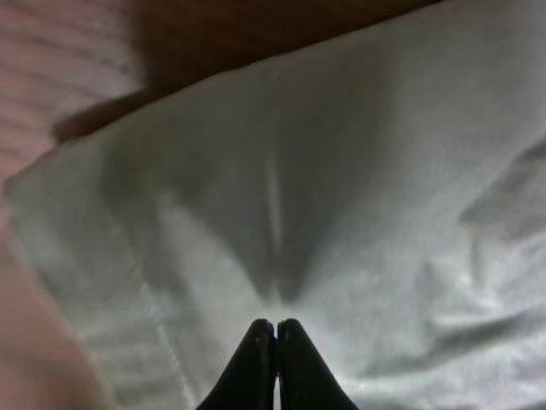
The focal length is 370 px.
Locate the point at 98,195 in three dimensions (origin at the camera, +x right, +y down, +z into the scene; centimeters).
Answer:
(-4.6, -0.2, 9.8)

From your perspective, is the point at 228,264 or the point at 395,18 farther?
the point at 228,264

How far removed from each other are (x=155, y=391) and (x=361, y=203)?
8.6 cm

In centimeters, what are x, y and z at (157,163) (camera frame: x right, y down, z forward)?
(-3.0, -1.1, 9.7)

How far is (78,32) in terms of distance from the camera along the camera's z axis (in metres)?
0.082

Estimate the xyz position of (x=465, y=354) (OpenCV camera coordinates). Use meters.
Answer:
(0.069, 0.054, 0.132)

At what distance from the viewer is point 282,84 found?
0.302 ft

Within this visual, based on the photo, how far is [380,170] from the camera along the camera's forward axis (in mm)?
103

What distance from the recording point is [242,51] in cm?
8.9

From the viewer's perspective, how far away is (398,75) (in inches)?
3.66

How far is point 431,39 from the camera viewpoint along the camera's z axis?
3.52 inches

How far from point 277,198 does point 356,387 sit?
0.082 m

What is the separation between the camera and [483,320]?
0.413 feet

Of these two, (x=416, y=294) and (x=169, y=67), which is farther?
(x=416, y=294)

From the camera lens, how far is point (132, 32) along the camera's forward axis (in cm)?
8.3

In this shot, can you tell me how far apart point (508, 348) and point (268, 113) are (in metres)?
0.121

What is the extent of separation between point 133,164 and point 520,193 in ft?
0.362

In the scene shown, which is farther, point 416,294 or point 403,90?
point 416,294

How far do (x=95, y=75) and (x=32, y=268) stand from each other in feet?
0.182

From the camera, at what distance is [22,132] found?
0.091 m

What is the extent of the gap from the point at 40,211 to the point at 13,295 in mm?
37
